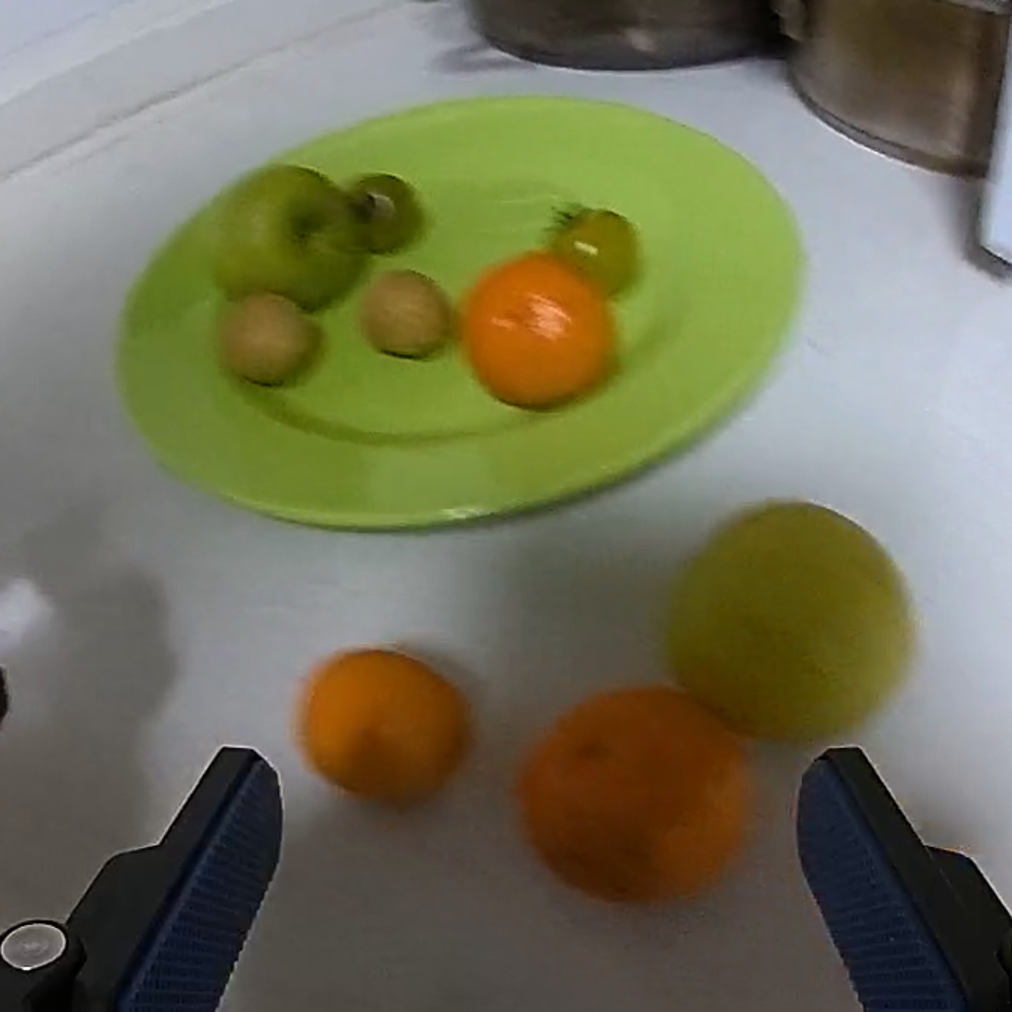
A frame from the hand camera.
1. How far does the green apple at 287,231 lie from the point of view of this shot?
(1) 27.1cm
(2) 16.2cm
1
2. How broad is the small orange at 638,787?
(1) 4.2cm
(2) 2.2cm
1
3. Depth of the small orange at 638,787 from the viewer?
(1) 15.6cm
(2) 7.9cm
1
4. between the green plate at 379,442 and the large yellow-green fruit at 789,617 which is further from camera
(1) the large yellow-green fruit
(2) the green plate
2
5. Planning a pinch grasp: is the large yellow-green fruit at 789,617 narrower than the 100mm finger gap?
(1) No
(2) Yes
2
